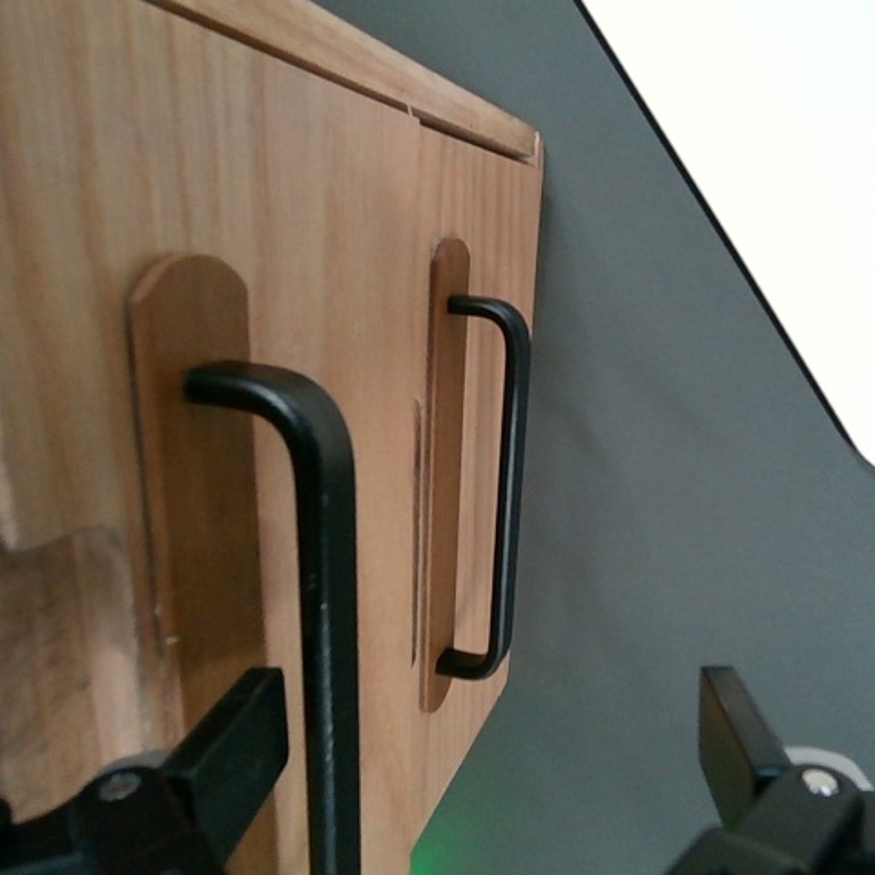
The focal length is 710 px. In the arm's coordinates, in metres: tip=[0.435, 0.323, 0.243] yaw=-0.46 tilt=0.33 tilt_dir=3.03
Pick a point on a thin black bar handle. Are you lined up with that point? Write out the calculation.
Thin black bar handle: at (458, 664)
Spot straight below the gripper: (657, 423)
Error right in the picture ≈ -0.068 m
Error up in the picture ≈ -0.085 m
Picture right, in the arm's axes = (cos(yaw), sin(yaw)) = (cos(-0.46), sin(-0.46)) = (0.896, -0.444)
Picture up, in the arm's axes = (-sin(yaw), cos(yaw)) = (0.444, 0.896)
Move = error right * picture right + error up * picture up = -0.068 * (0.896, -0.444) + (-0.085) * (0.444, 0.896) = (-0.099, -0.046) m
Goal = tip + move = (0.435, 0.323) + (-0.099, -0.046) = (0.336, 0.277) m
Length of the move = sqrt((-0.099)^2 + (-0.046)^2) = 0.109 m
Lined up (within 0.02 m)? 0.109 >= 0.02, so no
